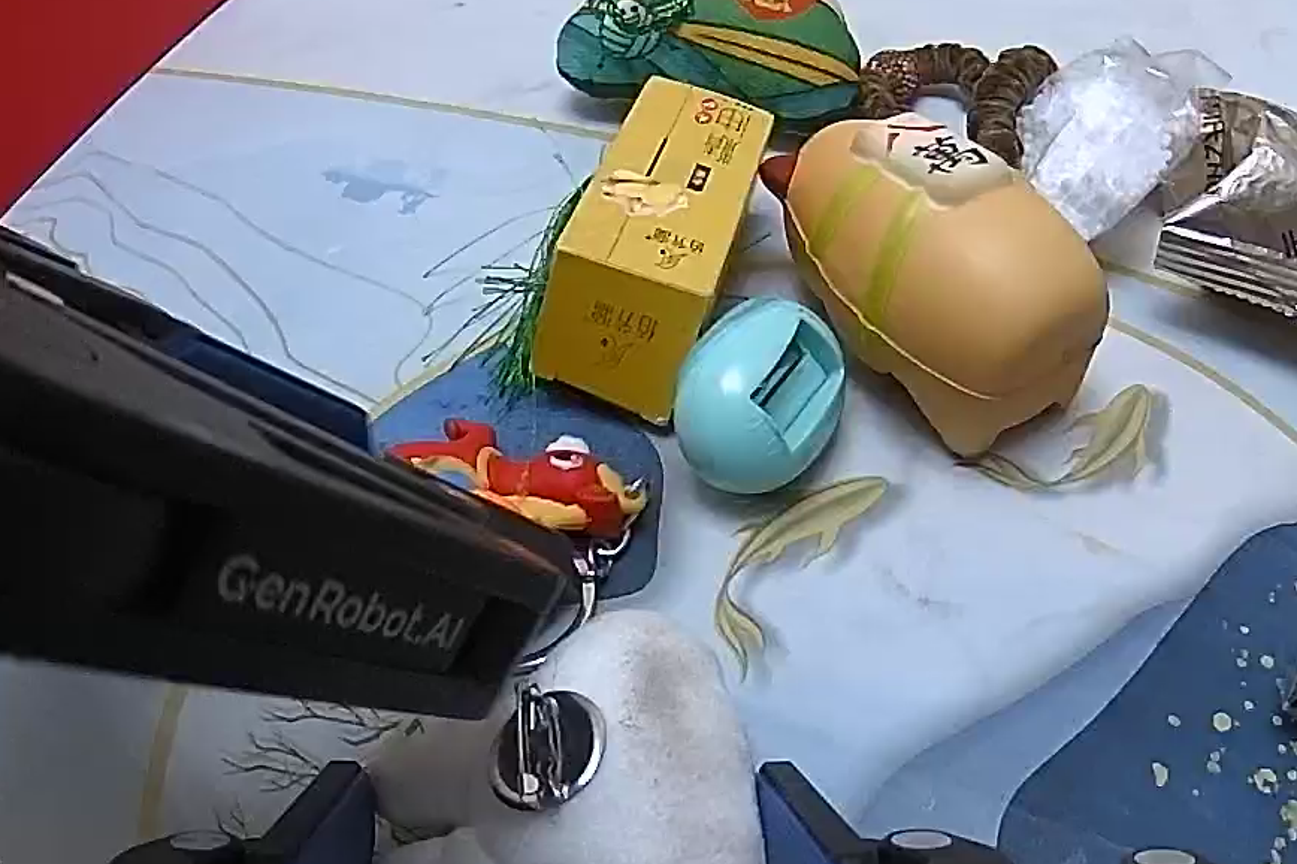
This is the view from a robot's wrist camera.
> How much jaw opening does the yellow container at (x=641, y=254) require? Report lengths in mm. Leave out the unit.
30
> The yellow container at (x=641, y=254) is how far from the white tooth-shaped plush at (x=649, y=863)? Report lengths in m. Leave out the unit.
0.117
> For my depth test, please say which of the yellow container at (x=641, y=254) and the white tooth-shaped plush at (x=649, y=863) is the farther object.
yellow container
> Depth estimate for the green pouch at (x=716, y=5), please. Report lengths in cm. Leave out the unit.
26.2
